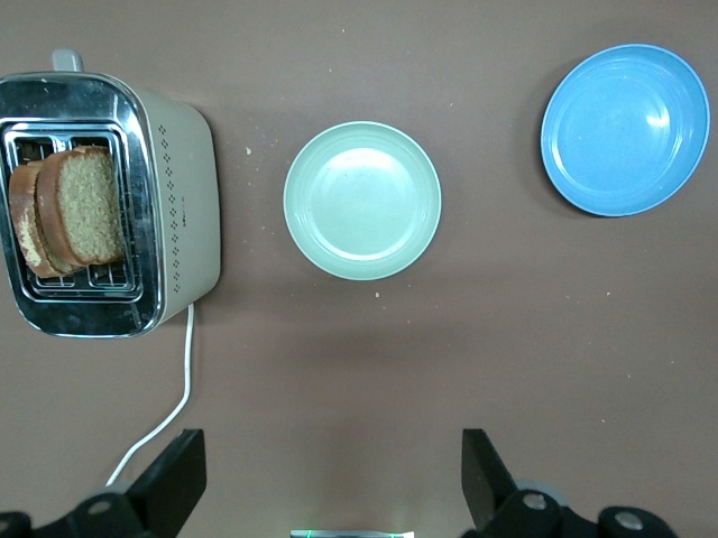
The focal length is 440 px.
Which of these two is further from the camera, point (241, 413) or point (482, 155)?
point (241, 413)

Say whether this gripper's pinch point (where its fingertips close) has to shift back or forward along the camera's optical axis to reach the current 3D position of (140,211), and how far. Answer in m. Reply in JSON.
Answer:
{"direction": "forward", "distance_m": 0.237}

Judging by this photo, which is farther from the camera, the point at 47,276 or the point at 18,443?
the point at 18,443

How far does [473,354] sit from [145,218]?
44.8cm

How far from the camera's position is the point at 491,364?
61.5 centimetres

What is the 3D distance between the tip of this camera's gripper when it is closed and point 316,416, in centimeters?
50.4

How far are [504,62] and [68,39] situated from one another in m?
0.541

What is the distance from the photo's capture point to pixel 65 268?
394 mm

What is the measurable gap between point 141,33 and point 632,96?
60.7 centimetres

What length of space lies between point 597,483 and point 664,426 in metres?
0.130

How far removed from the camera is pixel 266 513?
0.684 m

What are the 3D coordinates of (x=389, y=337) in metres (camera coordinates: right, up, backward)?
(0.038, -0.090, -0.612)

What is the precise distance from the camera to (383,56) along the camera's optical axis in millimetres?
532

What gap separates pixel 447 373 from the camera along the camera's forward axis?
0.620m

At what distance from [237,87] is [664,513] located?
0.870m

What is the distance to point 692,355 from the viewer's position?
0.601 m

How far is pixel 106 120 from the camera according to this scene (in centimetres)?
38.2

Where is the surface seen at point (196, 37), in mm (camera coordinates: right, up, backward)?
(-205, 292, -533)

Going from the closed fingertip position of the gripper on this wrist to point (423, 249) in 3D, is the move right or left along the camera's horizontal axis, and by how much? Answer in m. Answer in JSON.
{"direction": "right", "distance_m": 0.088}

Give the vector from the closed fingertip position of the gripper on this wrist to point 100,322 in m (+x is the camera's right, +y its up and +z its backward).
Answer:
(-0.250, 0.014, -0.263)

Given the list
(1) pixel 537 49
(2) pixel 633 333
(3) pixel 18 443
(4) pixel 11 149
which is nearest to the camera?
(4) pixel 11 149

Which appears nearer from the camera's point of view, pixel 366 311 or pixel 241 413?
pixel 366 311

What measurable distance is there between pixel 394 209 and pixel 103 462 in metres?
0.595

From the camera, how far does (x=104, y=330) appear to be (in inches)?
16.91

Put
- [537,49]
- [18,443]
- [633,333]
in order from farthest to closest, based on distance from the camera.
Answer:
1. [18,443]
2. [633,333]
3. [537,49]

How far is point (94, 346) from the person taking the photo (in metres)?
0.630

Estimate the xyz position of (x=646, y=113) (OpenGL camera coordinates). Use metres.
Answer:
(0.346, 0.195, -0.525)
